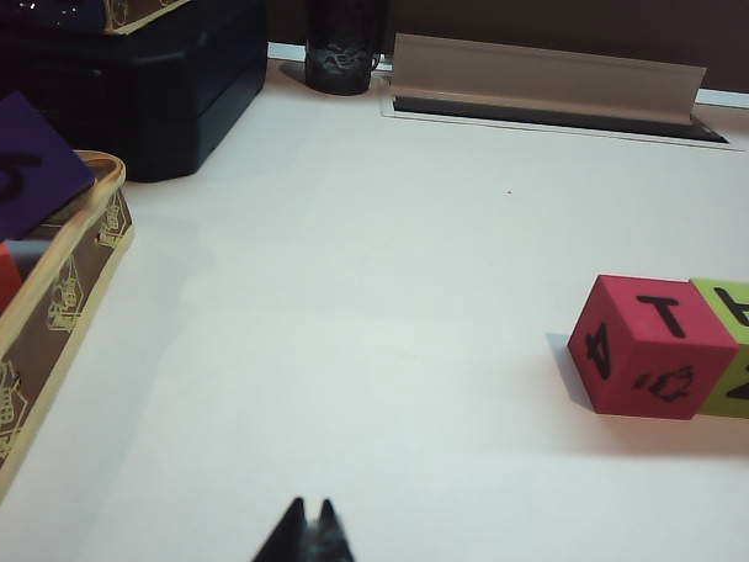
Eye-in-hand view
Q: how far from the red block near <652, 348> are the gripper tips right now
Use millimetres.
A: around 212mm
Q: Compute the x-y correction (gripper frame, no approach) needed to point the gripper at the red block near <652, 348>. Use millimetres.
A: right: 138mm; down: 64mm
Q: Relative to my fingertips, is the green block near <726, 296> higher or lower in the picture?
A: higher
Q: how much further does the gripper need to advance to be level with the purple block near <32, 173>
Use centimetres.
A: around 20.1cm
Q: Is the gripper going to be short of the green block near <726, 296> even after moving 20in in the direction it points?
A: no
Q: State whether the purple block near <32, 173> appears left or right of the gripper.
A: left
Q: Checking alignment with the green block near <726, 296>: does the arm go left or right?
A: right
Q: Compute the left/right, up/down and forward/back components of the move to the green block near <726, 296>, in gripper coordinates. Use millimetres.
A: right: 192mm; down: 60mm; forward: 189mm
